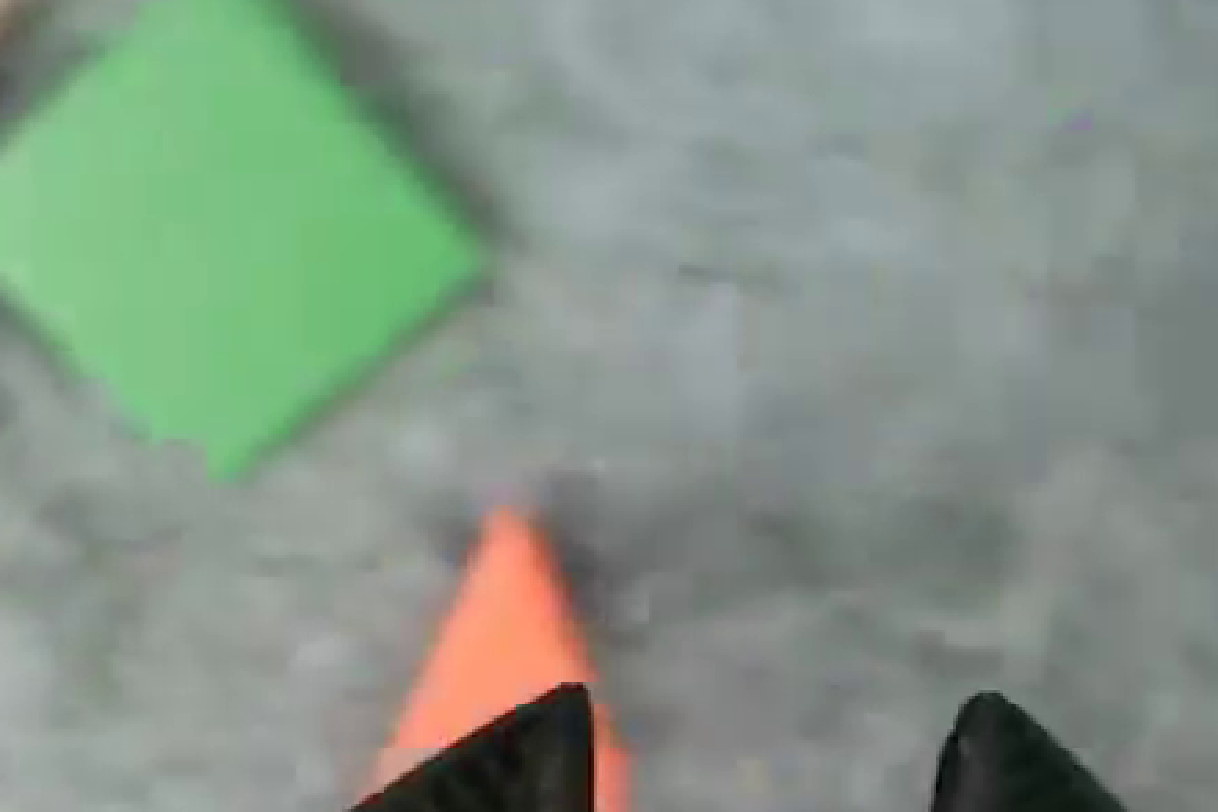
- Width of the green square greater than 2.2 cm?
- yes
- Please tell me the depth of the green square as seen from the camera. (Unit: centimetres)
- That's 11.5 cm.
